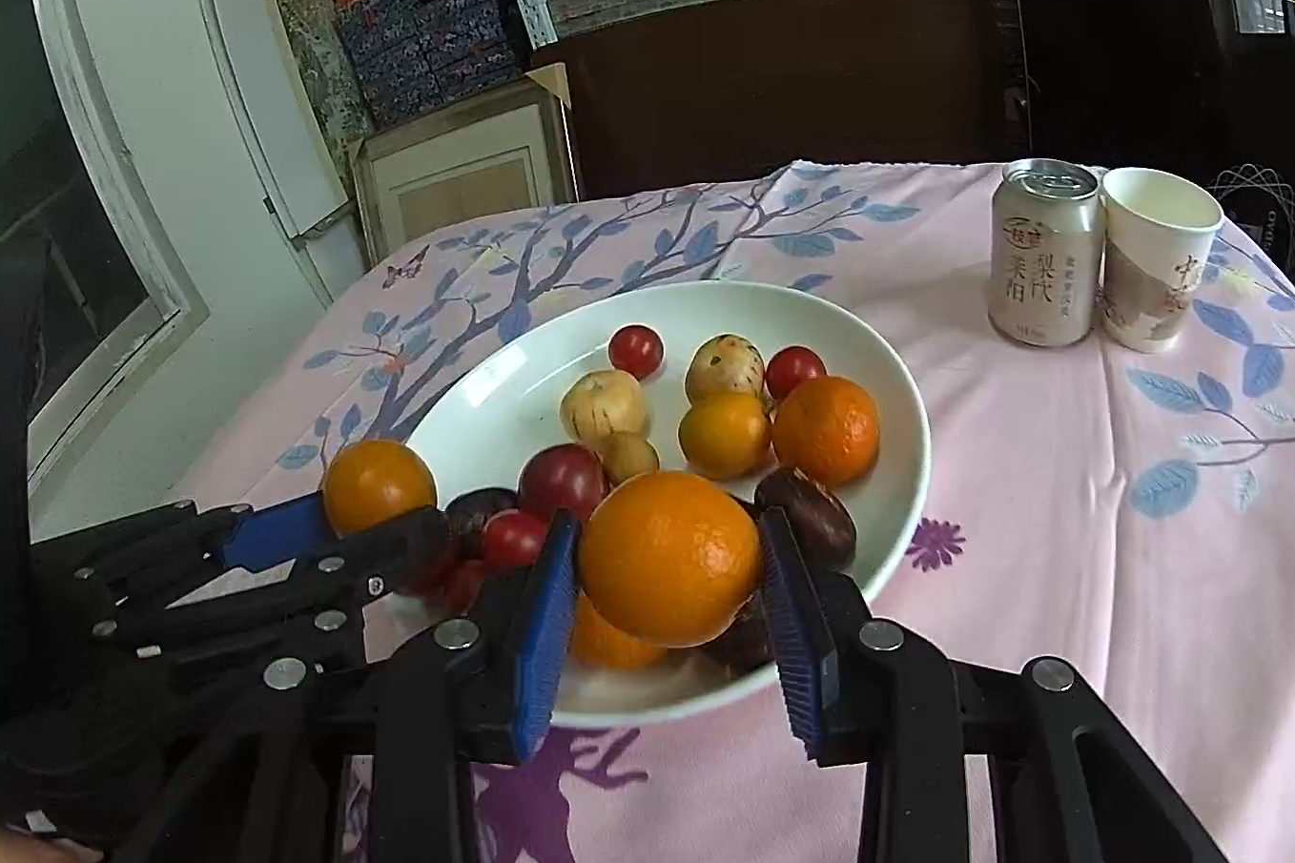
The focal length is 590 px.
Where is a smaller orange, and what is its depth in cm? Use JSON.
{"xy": [829, 417], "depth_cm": 22.4}
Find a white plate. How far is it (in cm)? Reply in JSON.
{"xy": [484, 430], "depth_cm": 32.1}
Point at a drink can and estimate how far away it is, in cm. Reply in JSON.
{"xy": [1046, 206], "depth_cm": 23.2}
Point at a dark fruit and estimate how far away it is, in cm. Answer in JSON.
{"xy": [823, 528], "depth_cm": 19.1}
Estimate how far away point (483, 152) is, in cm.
115.5
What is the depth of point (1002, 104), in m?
0.823
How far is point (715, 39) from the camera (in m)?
0.940
